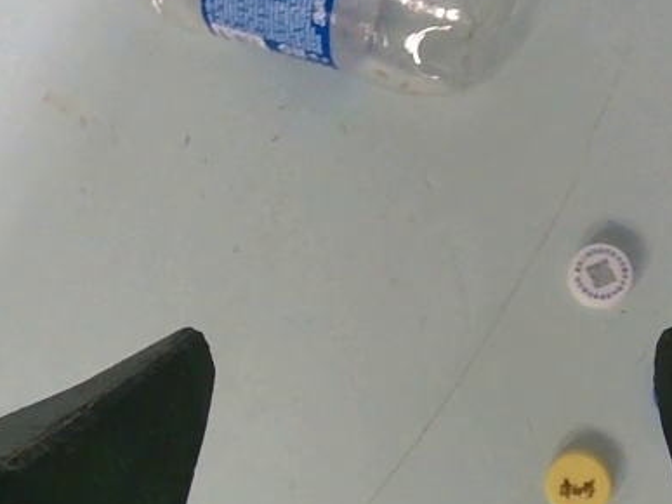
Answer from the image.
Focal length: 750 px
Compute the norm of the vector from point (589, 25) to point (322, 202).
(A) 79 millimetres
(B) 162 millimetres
B
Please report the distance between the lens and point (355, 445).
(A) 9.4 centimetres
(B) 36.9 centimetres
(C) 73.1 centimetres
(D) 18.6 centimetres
B
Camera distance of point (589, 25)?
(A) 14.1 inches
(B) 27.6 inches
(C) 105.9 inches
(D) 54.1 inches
A
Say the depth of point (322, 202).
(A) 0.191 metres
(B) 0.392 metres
B
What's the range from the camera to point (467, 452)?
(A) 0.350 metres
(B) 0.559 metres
A
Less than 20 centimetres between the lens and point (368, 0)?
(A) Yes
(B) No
B
